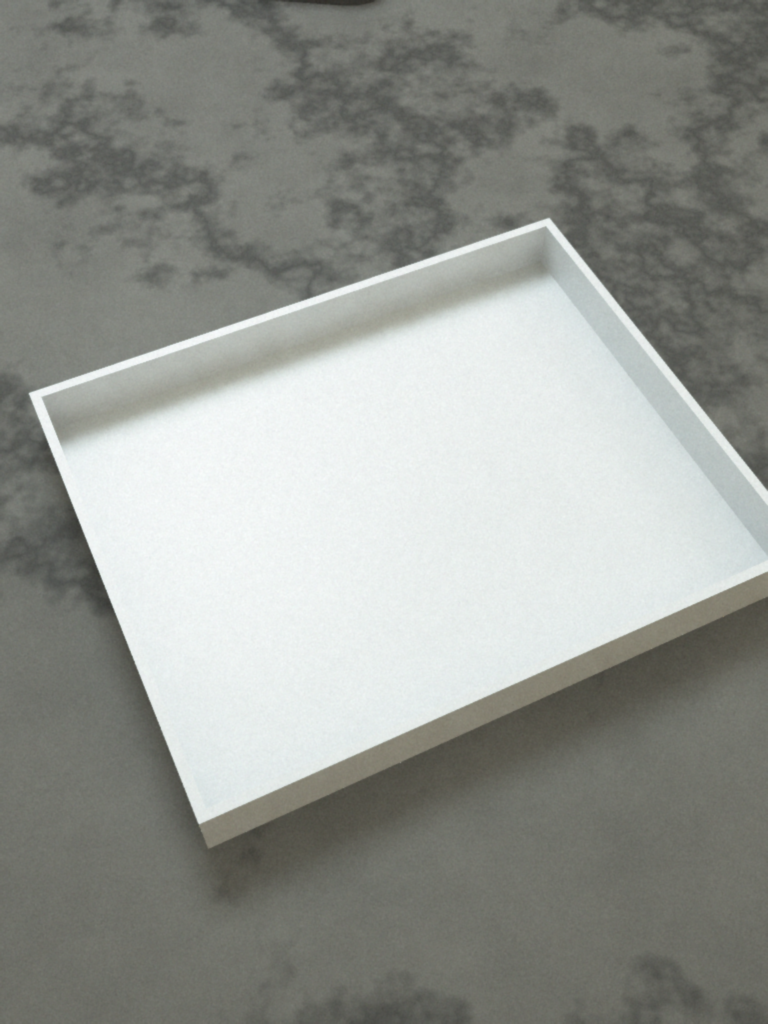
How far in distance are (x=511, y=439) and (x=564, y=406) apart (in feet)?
0.09

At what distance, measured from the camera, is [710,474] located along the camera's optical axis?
435mm

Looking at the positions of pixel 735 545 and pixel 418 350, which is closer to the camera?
pixel 735 545

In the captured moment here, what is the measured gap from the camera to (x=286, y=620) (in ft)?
1.32

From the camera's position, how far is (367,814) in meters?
0.37

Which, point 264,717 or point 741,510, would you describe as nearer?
point 264,717

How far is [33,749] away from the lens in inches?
14.95

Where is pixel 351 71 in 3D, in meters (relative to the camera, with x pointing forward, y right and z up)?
(0.579, -0.016, 0.220)

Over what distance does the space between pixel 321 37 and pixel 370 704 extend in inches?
14.65

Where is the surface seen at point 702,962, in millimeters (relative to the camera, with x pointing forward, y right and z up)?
(344, 94, -133)

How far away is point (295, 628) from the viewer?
0.40 meters

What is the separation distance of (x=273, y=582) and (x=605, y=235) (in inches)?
8.92

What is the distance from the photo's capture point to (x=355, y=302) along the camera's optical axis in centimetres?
46.9

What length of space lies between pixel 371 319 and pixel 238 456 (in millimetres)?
87

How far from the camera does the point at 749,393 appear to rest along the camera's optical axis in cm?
46.5

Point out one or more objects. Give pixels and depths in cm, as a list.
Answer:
- tray [397,517]: 42.7 cm

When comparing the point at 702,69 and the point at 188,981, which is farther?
the point at 702,69

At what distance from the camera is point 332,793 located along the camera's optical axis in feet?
1.22
